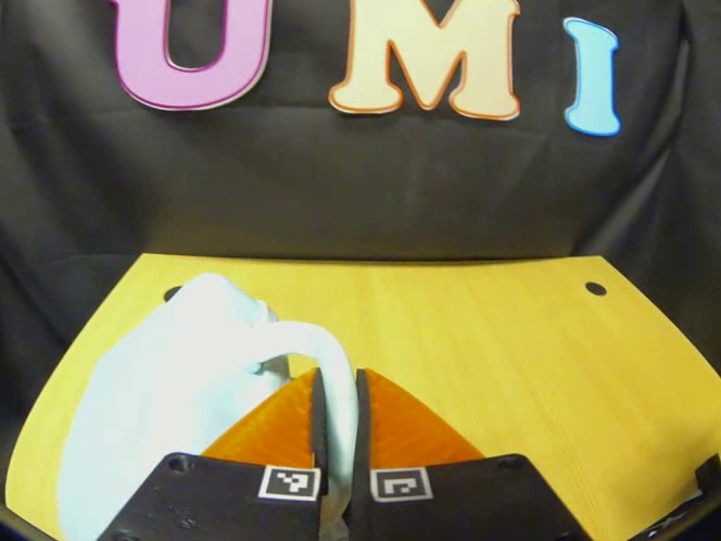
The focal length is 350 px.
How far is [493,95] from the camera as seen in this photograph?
49.3cm

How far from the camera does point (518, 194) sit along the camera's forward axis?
0.624m

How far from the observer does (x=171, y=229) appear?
1.940 feet

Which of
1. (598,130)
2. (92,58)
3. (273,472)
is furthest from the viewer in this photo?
(598,130)

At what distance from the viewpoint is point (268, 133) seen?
1.606 ft

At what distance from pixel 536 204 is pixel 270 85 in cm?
56.7

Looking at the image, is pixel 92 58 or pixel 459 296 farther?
pixel 459 296

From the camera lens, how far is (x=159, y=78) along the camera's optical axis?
39.5 centimetres

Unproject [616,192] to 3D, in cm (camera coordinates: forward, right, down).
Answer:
(64.8, 61.6, -18.7)

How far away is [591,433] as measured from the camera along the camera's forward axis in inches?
14.81

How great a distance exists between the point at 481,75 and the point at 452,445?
59.4 cm

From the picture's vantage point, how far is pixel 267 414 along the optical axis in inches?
4.24

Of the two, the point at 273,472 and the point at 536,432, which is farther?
the point at 536,432

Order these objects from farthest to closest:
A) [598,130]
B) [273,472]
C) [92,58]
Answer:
1. [598,130]
2. [92,58]
3. [273,472]

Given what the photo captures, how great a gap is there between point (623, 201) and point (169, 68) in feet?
3.308

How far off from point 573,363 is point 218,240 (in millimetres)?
695

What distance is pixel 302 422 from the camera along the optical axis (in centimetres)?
10.5

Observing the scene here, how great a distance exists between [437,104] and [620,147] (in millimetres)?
462

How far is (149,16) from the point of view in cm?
31.9

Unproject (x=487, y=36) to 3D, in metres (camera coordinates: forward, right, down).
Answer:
(0.423, 0.219, -0.430)

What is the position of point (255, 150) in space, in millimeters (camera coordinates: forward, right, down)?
(506, -168, -215)

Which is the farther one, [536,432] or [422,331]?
[422,331]

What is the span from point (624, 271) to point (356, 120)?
0.912 meters
